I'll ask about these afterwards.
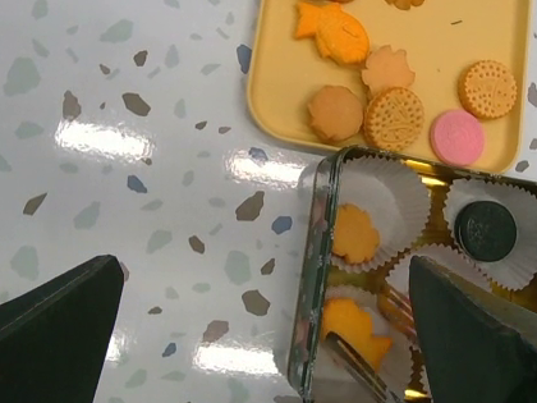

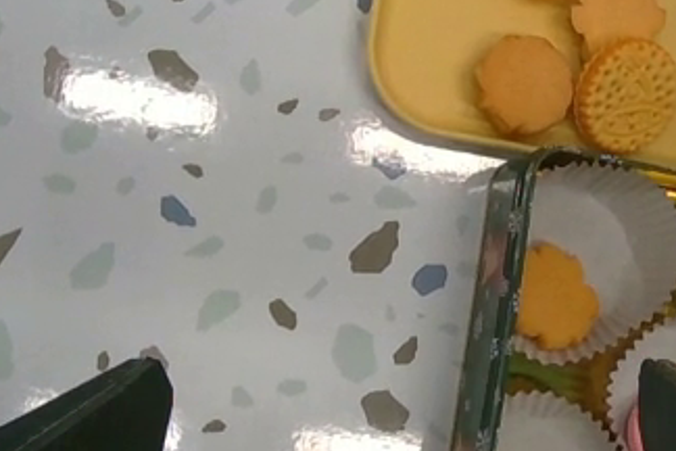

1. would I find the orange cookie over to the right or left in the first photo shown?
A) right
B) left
A) right
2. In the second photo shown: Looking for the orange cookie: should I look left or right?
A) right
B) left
A) right
